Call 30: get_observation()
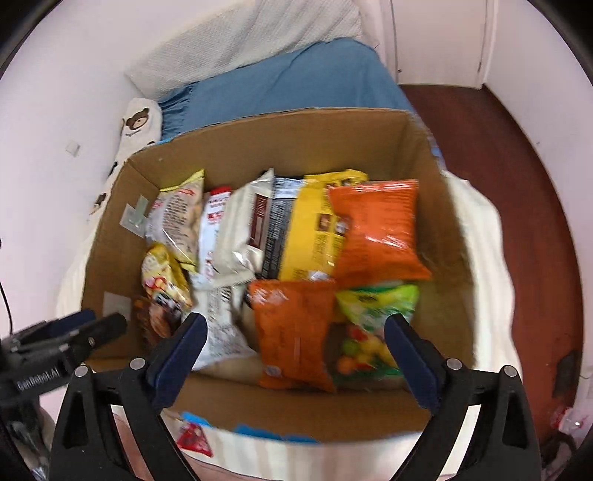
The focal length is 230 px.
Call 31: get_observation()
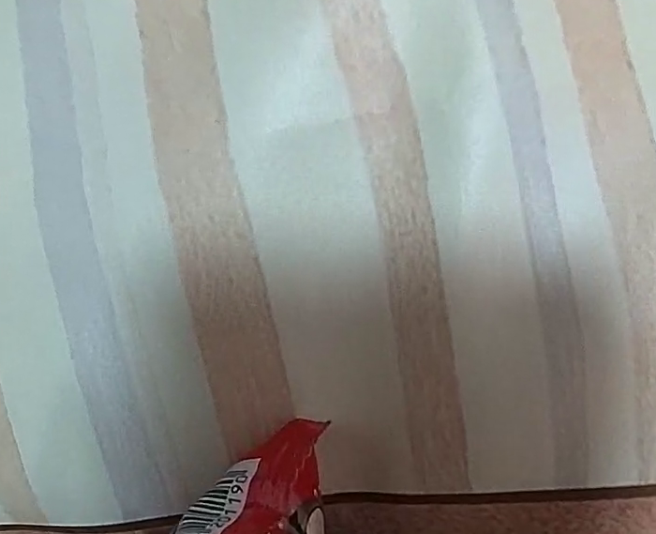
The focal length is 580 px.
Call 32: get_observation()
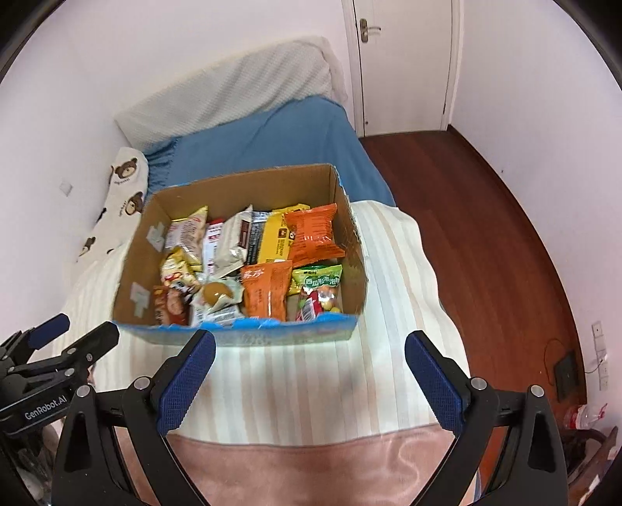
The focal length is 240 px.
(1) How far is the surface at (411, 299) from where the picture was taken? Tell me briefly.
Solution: Around 330mm.
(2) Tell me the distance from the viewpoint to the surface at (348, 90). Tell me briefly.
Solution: Maybe 1301mm.
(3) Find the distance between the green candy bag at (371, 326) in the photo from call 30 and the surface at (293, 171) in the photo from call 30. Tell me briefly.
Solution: Just about 173mm.
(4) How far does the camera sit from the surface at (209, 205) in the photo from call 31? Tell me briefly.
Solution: Maybe 123mm.
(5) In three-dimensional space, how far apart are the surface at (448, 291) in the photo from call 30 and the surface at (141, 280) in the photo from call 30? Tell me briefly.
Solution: Estimated: 321mm.
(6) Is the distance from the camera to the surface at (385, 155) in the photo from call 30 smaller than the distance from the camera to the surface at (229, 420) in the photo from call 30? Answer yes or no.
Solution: No.
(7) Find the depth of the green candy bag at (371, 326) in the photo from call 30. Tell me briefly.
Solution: Depth: 169mm.
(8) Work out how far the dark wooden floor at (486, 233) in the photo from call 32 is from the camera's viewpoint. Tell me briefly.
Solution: 1131mm.
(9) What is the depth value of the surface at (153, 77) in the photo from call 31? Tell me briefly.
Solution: The surface at (153, 77) in the photo from call 31 sits about 124mm away.
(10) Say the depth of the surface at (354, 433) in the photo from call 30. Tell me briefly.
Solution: That's 97mm.
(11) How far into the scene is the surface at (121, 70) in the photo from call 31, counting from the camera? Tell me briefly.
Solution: 125mm from the camera.
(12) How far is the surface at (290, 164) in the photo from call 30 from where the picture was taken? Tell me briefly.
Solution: That's 230mm.
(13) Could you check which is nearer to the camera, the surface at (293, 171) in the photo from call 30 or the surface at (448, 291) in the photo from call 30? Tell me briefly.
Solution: The surface at (448, 291) in the photo from call 30 is nearer the lens.
